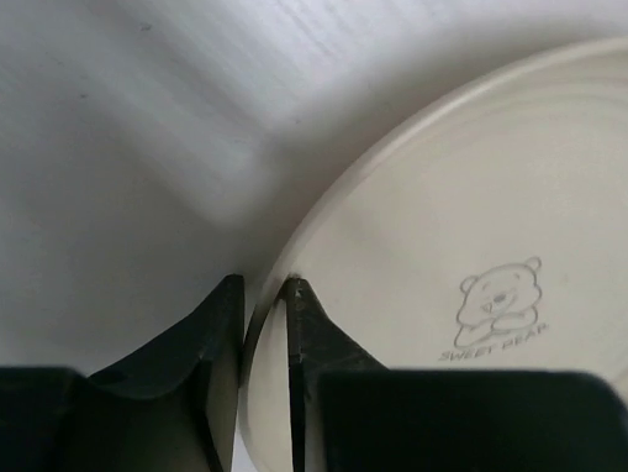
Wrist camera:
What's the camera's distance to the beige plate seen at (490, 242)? Approx. 0.159 meters
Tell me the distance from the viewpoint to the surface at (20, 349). Approx. 0.143 meters
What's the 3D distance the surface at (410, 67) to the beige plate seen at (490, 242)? Approx. 0.064 meters
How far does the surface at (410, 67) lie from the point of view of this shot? Approx. 0.126 meters
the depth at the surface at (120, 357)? Approx. 0.154 meters
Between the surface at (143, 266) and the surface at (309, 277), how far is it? Approx. 0.049 meters
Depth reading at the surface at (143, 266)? Approx. 0.138 meters
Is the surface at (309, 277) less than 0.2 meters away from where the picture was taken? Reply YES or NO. YES
